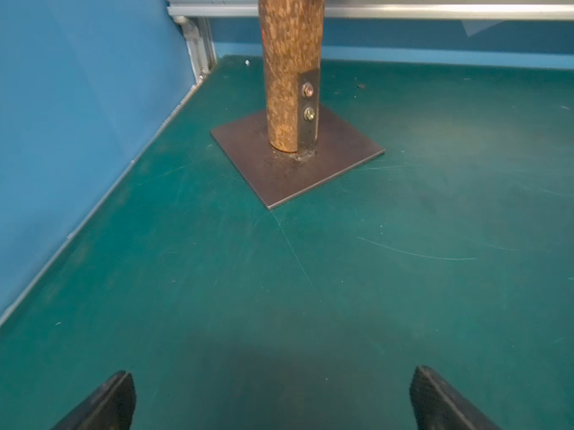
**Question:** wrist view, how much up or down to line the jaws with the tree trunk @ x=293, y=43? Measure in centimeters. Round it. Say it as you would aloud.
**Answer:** Nine centimetres up.

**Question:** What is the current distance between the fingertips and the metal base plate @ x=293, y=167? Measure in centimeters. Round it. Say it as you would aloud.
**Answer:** Twenty-two centimetres.

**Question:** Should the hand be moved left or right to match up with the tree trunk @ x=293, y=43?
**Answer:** Right.

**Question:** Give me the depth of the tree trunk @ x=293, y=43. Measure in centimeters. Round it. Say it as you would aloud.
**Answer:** Twenty-three centimetres.

